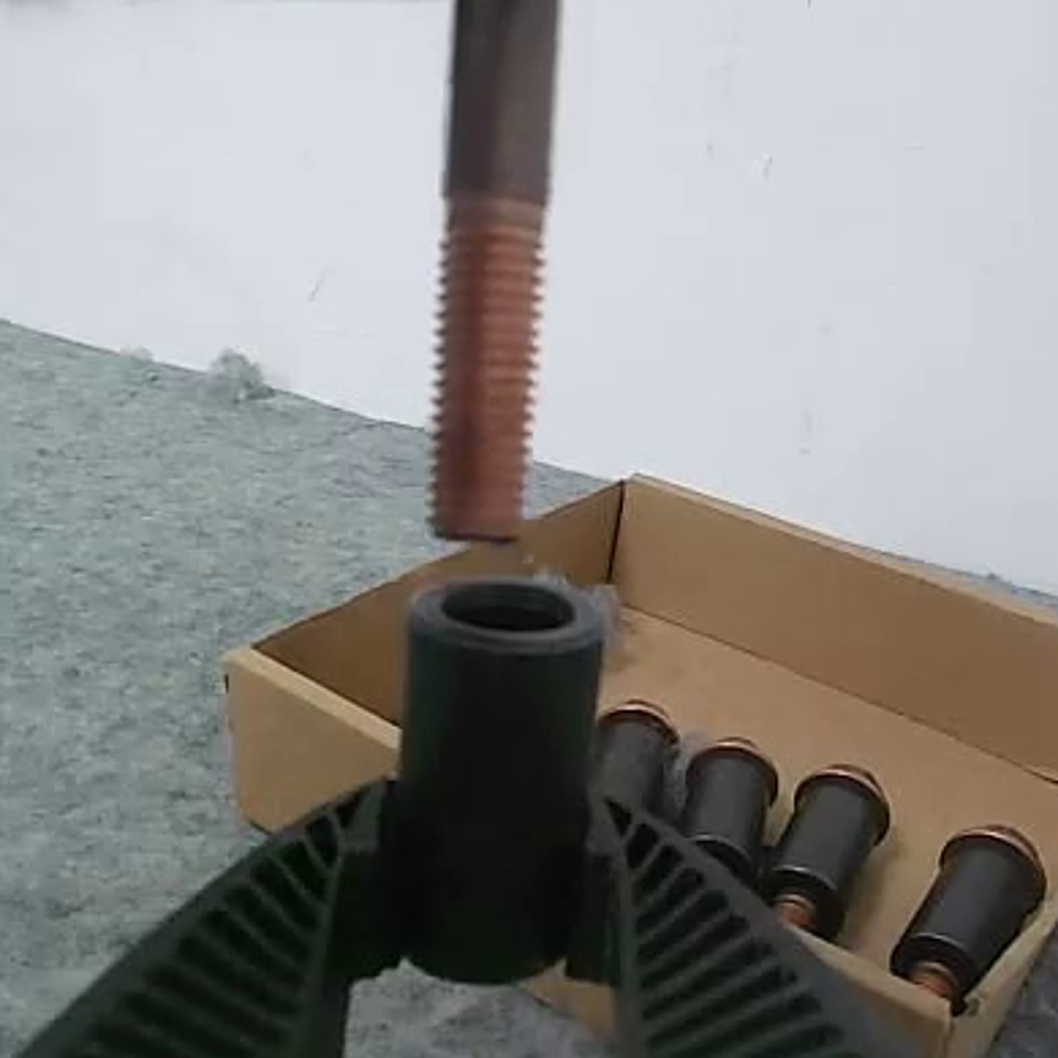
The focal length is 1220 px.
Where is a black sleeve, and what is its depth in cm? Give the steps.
Location: (507, 757)
Endpoints: (472, 983), (512, 572)
Apparent size = sqrt((512 - 472)**2 + (983 - 572)**2) = 413 px
Physical size ~ 4.0 cm
Depth = focal length * physical size / apparent size = 1220 * 4.0 / 413 = 11.8 cm
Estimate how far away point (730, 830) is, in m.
0.24
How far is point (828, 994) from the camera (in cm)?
9.1
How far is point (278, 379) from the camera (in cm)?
54.9
